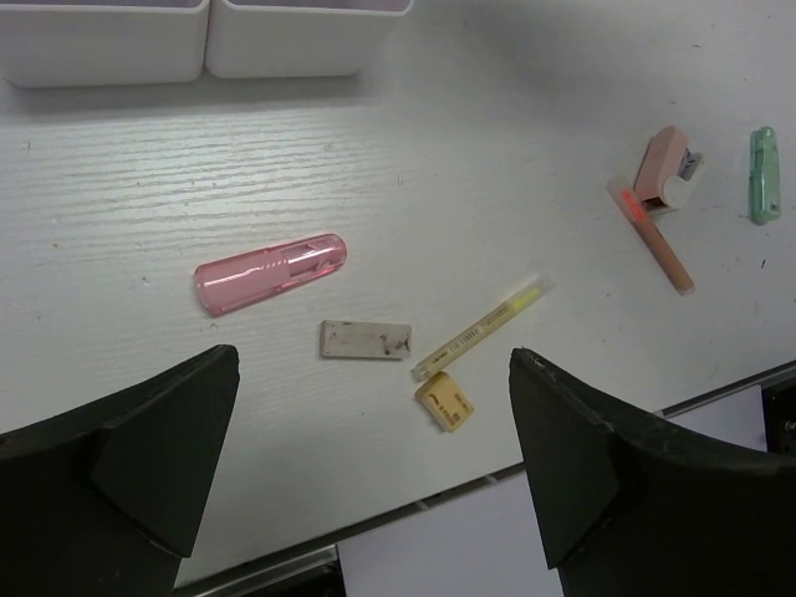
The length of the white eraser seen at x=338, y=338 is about 0.054 m.
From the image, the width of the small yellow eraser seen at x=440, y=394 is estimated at 0.024 m.
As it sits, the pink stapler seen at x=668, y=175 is 0.026 m tall.
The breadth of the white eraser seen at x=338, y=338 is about 0.020 m.
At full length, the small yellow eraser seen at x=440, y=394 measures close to 0.035 m.
